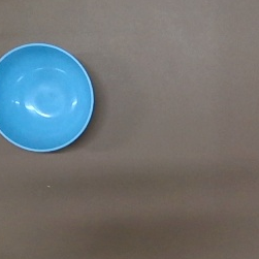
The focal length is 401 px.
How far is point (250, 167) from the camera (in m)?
0.571
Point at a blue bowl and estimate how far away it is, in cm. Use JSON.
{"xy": [39, 97], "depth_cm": 54.1}
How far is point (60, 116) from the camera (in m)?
0.545
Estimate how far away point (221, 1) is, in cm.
53.9
